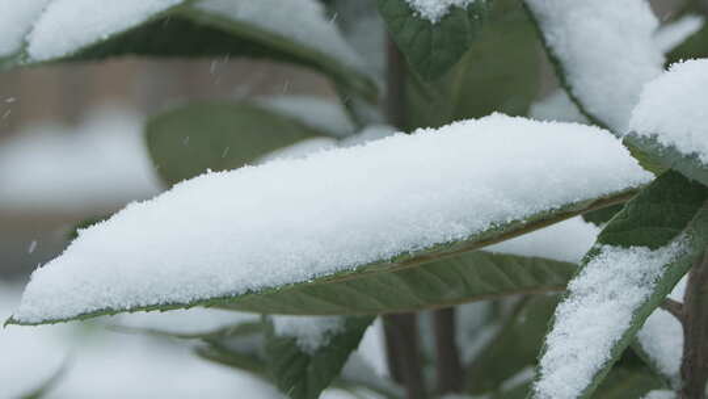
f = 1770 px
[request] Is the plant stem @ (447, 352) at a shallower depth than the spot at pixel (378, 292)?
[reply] No.
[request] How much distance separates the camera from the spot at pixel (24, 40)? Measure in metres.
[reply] 0.408m.
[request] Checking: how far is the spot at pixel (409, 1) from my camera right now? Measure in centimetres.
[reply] 36.9cm.
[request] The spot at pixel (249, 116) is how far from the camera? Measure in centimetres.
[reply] 56.9cm.
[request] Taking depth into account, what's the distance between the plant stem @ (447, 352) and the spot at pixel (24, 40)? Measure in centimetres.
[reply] 16.4cm.
